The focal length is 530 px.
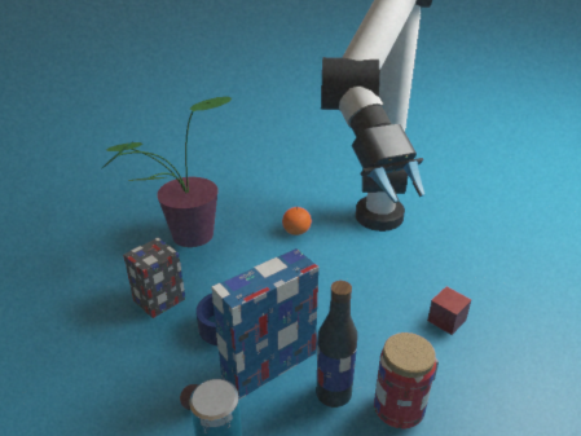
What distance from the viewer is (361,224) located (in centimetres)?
126.2

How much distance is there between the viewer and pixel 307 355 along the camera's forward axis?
36.59 inches

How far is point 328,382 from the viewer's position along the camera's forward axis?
0.824m

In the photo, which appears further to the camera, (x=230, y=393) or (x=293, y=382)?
(x=293, y=382)

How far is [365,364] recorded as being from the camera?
925mm

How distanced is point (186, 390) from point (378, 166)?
1.525 ft

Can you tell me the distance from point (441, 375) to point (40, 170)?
118.8cm

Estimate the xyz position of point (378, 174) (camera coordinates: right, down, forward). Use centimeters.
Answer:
(14.0, -7.0, 83.5)

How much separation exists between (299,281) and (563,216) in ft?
2.725

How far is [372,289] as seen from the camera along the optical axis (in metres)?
1.084

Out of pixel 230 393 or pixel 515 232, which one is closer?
pixel 230 393

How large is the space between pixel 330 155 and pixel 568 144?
29.92 inches

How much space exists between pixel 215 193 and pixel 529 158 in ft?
3.176

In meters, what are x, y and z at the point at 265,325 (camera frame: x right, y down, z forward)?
(-0.037, 0.165, 0.818)

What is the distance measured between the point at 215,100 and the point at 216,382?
20.44 inches

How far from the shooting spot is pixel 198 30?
2.662 m

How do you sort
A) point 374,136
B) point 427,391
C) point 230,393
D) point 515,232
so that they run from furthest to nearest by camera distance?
point 515,232 → point 374,136 → point 427,391 → point 230,393

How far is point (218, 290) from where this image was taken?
0.785 metres

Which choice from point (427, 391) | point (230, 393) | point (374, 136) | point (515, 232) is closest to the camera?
point (230, 393)

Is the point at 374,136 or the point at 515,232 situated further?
the point at 515,232

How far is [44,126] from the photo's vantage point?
172.4 cm

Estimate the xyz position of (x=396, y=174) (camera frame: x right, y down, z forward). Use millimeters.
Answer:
(239, -99, 1178)

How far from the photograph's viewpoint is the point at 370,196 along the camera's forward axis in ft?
4.059
